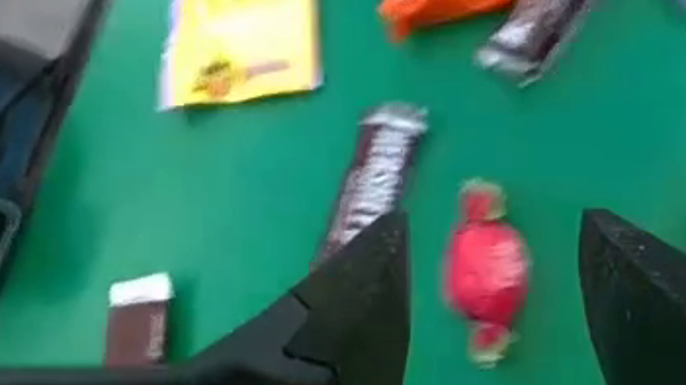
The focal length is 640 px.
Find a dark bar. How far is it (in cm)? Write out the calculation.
Pixel: (376, 174)
Edges: (346, 174), (404, 193)
Apparent size = sqrt((404 - 346)^2 + (193 - 174)^2) = 61 px
Real size ≈ 2.6 cm
Depth = focal length * real size / apparent size = 640 * 2.6 / 61 = 27.3 cm
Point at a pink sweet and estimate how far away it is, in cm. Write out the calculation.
Pixel: (485, 274)
Edges: (486, 182), (486, 366)
Apparent size = 366 - 182 = 184 px
Real size ≈ 7.0 cm
Depth = focal length * real size / apparent size = 640 * 7.0 / 184 = 24.3 cm
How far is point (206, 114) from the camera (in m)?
0.308
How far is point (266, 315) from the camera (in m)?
0.070
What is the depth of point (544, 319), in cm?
24.0
